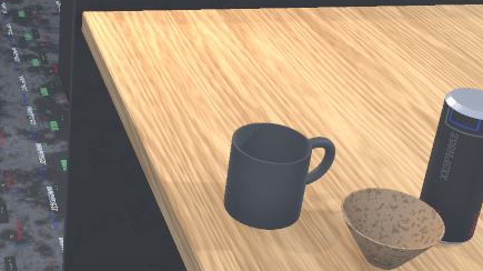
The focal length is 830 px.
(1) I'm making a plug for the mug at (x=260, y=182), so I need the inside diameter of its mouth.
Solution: Approx. 3 inches
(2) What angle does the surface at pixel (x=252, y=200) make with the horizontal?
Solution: Approx. 90°
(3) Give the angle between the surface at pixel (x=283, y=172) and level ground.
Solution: Approx. 90°
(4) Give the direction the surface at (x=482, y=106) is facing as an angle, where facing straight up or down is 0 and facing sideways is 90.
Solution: Approx. 1°
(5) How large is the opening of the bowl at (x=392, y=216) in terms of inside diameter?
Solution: Approx. 3 inches
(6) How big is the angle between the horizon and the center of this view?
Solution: Approx. 29°
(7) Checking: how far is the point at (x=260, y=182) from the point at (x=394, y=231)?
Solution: Approx. 5 inches
